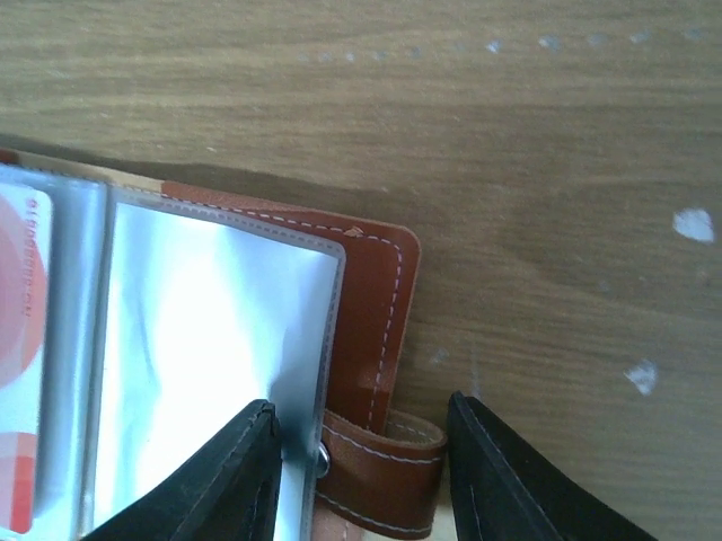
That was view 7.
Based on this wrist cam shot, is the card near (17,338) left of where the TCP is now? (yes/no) Yes
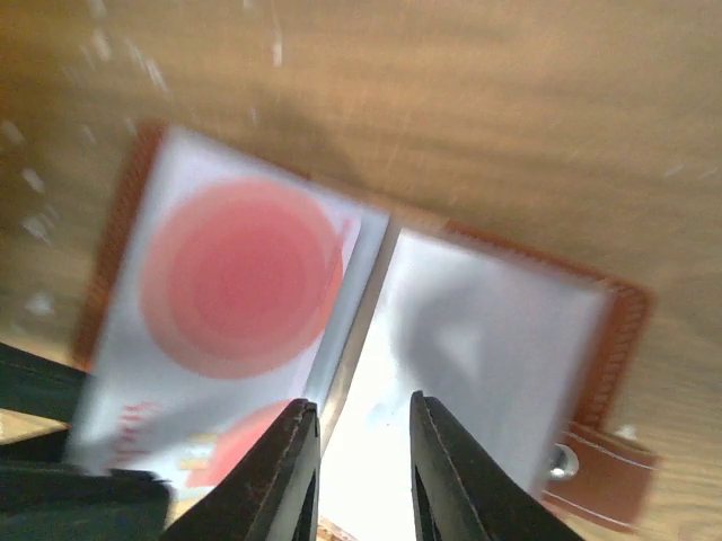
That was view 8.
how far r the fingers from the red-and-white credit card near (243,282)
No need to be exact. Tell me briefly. That's about 0.06 m.
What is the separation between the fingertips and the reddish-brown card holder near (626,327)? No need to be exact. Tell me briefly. 0.09 m from the fingertips.
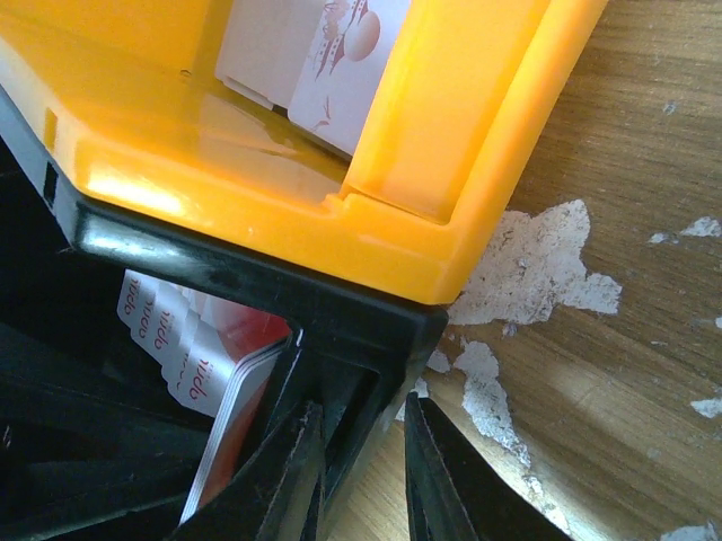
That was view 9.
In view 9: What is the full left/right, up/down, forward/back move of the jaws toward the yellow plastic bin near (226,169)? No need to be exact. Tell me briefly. Estimate: 0.02 m to the left, 0.05 m up and 0.00 m forward.
